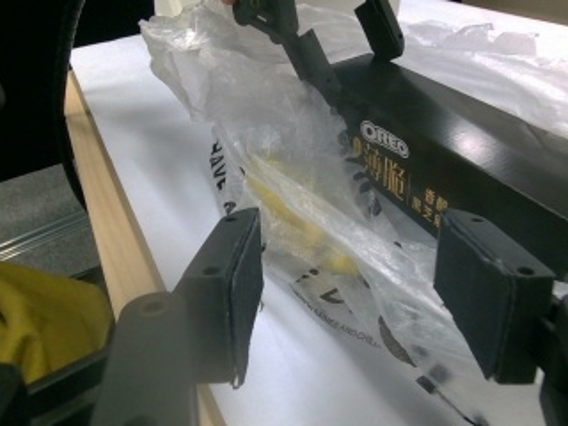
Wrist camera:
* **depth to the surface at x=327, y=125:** 24 cm.
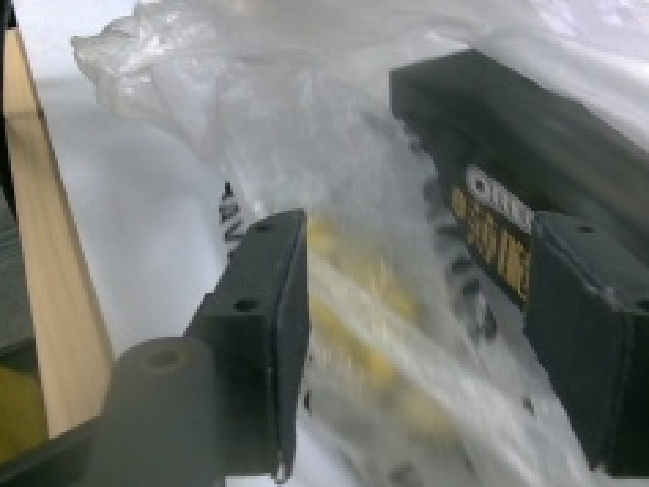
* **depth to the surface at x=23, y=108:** 40 cm.
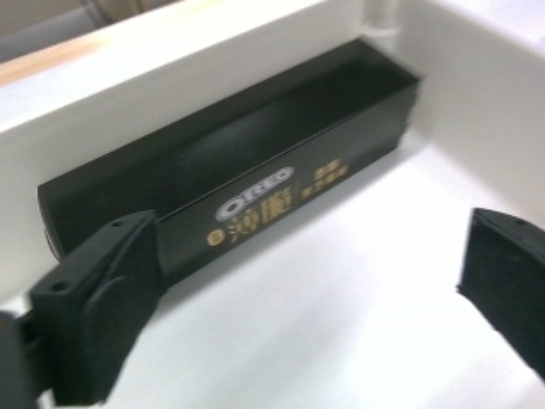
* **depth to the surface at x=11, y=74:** 33 cm.
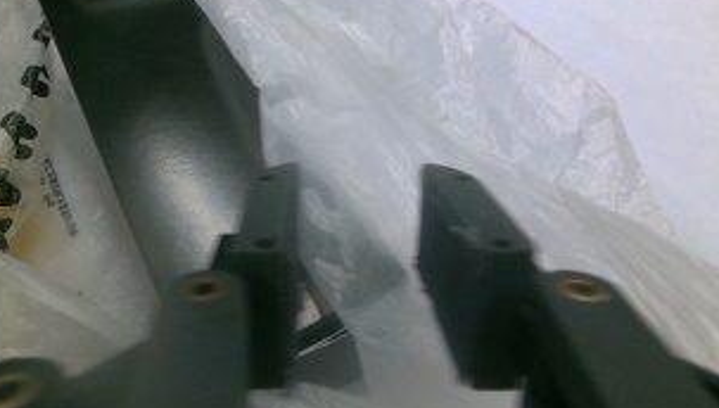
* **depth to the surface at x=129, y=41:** 16 cm.
